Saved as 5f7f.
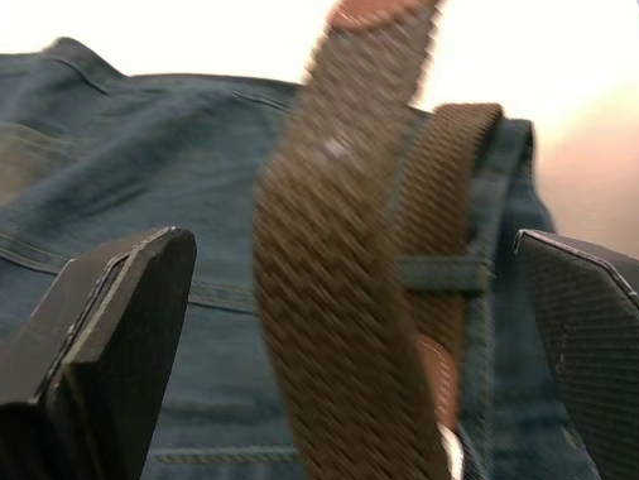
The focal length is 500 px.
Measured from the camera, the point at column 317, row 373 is 9 cm away.
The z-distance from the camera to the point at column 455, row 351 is 18 cm.
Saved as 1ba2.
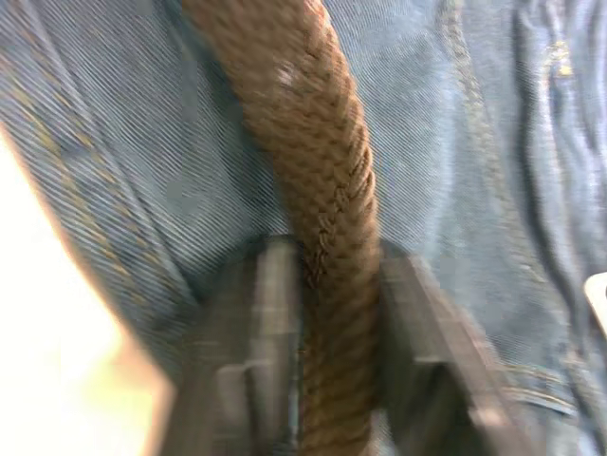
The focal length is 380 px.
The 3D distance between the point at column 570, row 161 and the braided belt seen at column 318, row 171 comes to 16 cm.
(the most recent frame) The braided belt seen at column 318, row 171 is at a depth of 8 cm.
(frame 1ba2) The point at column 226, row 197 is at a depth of 9 cm.
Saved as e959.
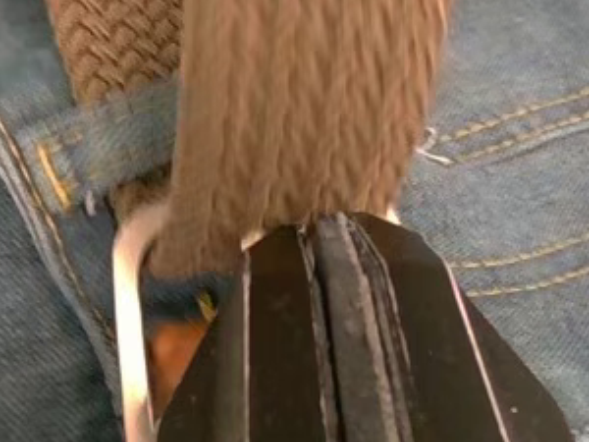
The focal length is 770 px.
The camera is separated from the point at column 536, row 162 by 16 cm.
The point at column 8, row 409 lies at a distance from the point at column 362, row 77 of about 8 cm.
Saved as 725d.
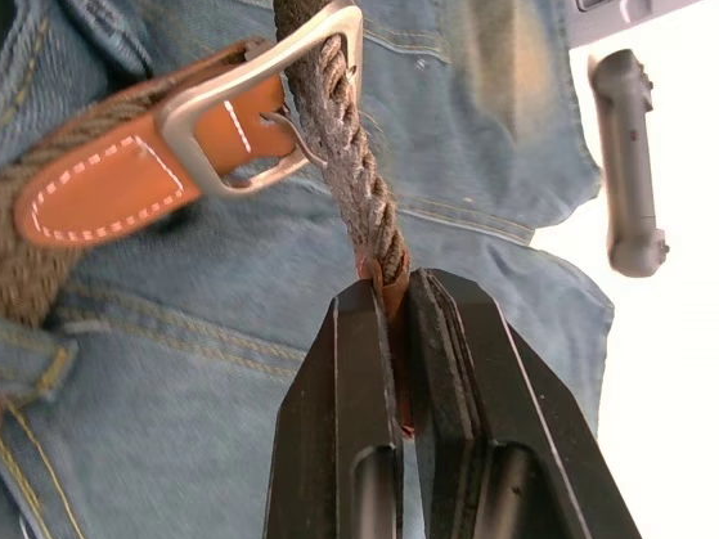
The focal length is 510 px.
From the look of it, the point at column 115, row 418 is 15 cm from the camera.
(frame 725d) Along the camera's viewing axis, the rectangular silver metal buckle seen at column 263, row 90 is 10 cm out.
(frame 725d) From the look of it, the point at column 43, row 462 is 13 cm from the camera.
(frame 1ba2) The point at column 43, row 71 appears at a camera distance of 7 cm.
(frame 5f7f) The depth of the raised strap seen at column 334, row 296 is 9 cm.
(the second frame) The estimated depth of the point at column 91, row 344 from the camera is 8 cm.
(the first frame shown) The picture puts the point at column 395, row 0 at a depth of 13 cm.
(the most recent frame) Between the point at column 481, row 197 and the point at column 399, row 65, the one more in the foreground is the point at column 399, row 65.
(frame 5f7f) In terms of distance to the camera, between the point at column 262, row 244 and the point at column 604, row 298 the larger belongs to the point at column 262, row 244.
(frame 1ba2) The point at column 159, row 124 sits 8 cm from the camera.
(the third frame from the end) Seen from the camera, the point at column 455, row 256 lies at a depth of 13 cm.
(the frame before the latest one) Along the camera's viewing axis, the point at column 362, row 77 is 8 cm out.
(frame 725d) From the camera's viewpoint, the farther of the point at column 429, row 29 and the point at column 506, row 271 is the point at column 506, row 271.
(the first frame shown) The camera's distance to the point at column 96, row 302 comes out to 6 cm.
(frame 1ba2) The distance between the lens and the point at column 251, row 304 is 6 cm.
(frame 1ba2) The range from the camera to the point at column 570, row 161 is 17 cm.
